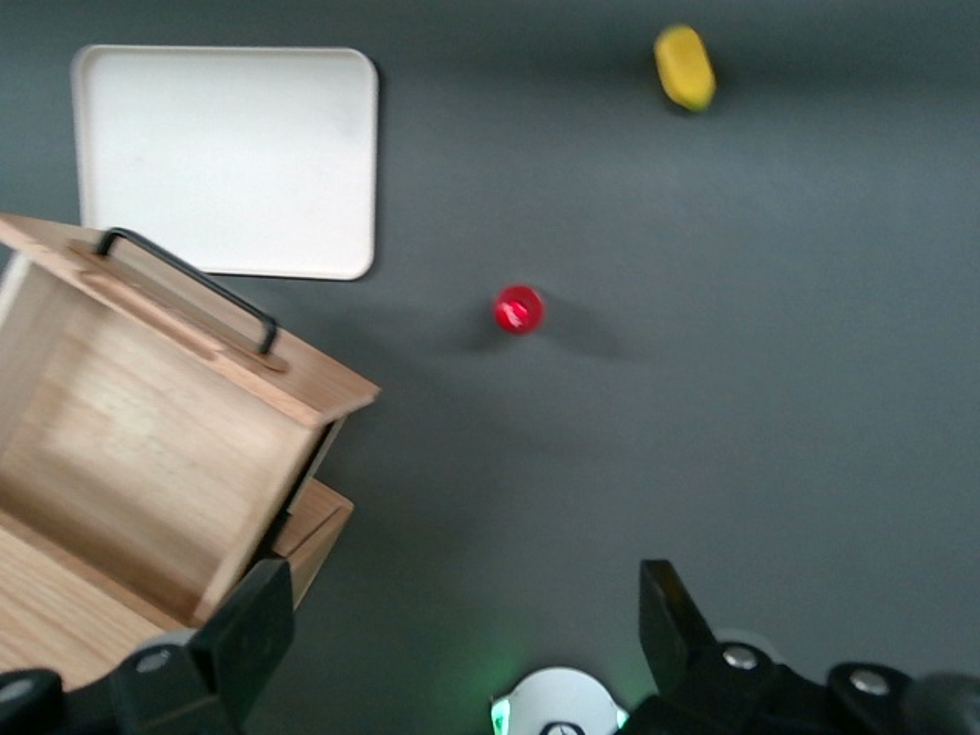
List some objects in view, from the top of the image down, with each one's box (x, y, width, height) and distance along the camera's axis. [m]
yellow block: [654, 24, 61, 88]; 0.608 m
white rectangular tray: [72, 46, 306, 234]; 0.713 m
wooden drawer box: [0, 214, 377, 472]; 0.484 m
red round object: [493, 285, 52, 49]; 0.568 m

